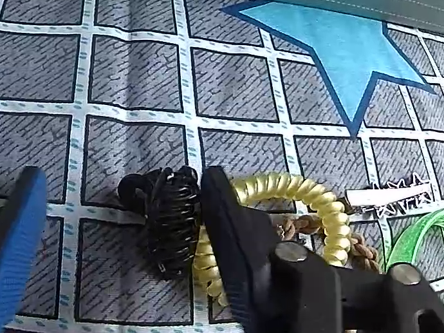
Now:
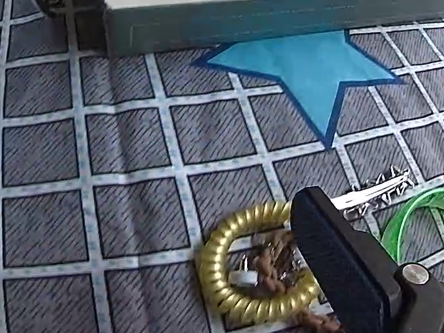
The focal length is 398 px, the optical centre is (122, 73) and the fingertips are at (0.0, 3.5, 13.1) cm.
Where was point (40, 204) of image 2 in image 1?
[20, 124]
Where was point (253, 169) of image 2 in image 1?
[272, 138]
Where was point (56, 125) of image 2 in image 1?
[58, 40]
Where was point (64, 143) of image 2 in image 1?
[63, 61]
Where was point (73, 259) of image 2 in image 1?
[45, 198]
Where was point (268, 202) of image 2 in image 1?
[284, 177]
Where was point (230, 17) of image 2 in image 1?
out of view
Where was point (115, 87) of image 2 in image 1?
[133, 14]
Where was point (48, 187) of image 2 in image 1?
[34, 106]
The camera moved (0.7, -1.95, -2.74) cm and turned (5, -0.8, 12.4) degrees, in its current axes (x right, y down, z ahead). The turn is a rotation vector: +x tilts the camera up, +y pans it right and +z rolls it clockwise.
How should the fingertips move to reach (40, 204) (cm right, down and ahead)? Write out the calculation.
In image 1: (20, 124)
Lens distortion: too large to triangulate
Estimated depth ≈ 16.8 cm
Right of the camera ≈ -3.6 cm
Down from the camera ≈ 5.8 cm
Offset = (right, down, depth) - fingertips = (-3.6, 5.8, 16.8) - (0.0, 3.5, 13.1) = (-3.6, 2.3, 3.7) cm
Between the fingers? no
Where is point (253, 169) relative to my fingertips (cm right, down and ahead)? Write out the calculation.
In image 1: (272, 138)
Lens distortion: noticeable, but triangulation still works here
Corrected for the turn = (272, 138) rotated by (-5, 0.8, -12.4) degrees = (295, 139)
Shift in x = 295 - 253 = 42 px
Pixels from centre = 295 - 122 = 173 px
Depth = (focal length * move right - pixels from centre * move ahead) / shift = (398 * 0.7 - 173 * (-2.74)) / 42 = (278.6 - (-474.02)) / 42 = 752.62 / 42 = 17.9 cm
Right of the camera ≈ 6.2 cm
Down from the camera ≈ 4.6 cm
Offset = (right, down, depth) - fingertips = (6.2, 4.6, 17.9) - (0.0, 3.5, 13.1) = (6.2, 1.1, 4.8) cm
Between the fingers? no
